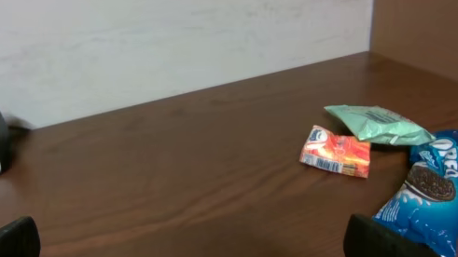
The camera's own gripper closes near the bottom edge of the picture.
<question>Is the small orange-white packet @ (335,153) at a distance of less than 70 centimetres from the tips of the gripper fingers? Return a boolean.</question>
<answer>True</answer>
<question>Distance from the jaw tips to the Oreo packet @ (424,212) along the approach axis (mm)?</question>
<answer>~140 millimetres.</answer>
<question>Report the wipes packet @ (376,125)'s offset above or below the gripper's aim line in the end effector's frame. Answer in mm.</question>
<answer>Down: 67 millimetres.</answer>
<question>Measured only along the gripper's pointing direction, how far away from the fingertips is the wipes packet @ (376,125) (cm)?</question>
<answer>~25.8 centimetres.</answer>
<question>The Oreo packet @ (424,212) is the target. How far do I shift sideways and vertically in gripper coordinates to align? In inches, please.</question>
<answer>Right: 8.1 inches, down: 4.0 inches.</answer>
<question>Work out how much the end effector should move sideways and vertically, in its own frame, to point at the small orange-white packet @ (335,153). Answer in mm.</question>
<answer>Right: 170 millimetres, down: 96 millimetres.</answer>
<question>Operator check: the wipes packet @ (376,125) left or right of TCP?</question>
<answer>Right.</answer>
